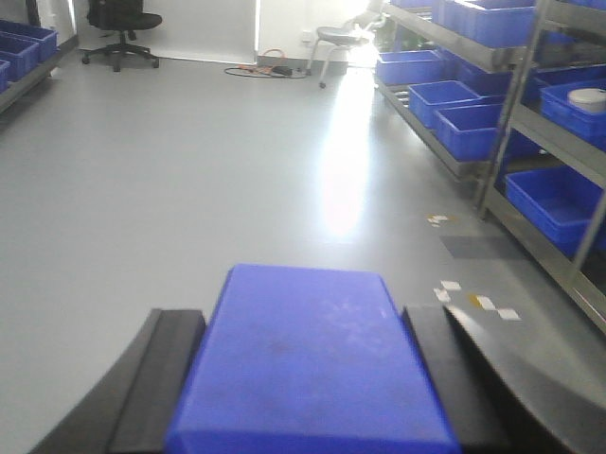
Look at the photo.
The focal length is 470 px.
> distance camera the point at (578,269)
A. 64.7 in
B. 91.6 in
A
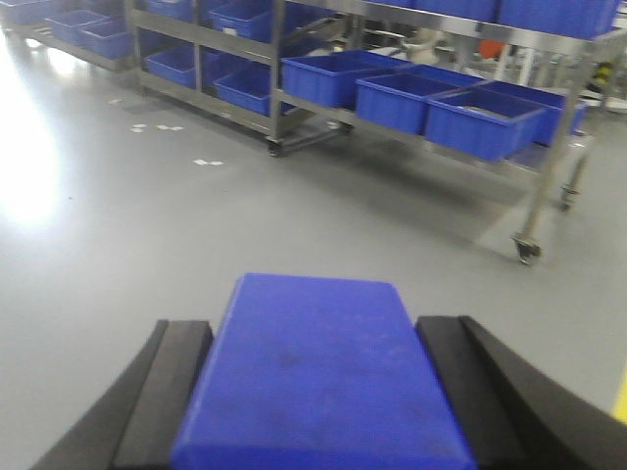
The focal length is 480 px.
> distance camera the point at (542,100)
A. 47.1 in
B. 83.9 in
B
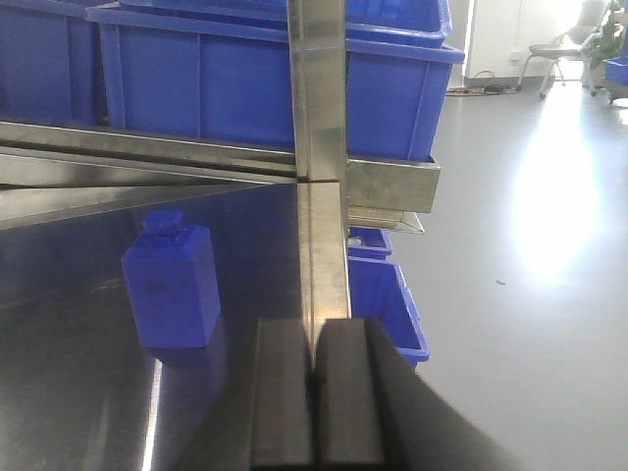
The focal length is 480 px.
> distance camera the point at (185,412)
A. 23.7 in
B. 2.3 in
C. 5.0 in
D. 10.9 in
D
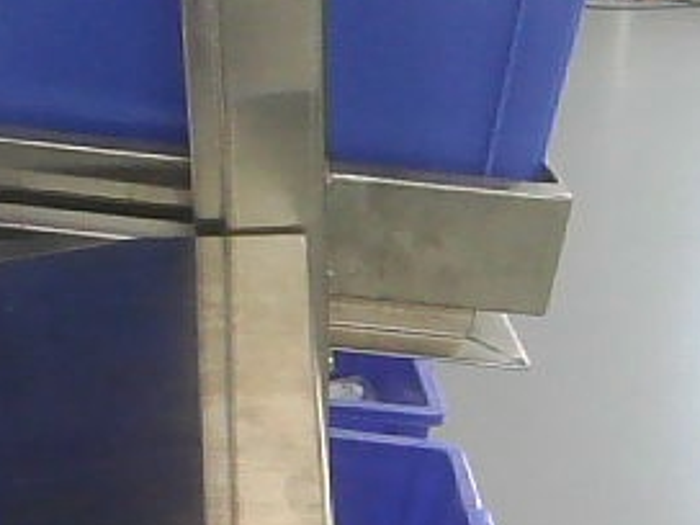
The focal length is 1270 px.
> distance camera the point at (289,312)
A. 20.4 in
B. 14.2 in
A
